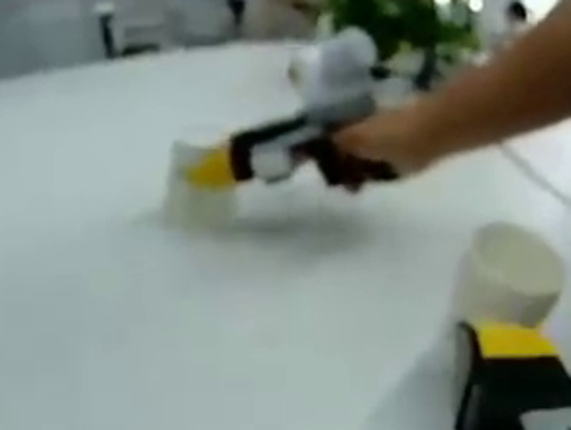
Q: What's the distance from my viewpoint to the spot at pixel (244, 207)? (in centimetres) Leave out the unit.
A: 45.6
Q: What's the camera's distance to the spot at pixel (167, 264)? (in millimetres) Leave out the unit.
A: 359
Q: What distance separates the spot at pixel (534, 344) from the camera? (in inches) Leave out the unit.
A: 3.7
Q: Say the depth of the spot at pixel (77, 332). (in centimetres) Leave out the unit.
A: 27.4
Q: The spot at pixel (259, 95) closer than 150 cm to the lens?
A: Yep.
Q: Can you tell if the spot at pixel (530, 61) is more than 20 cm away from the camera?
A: Yep.
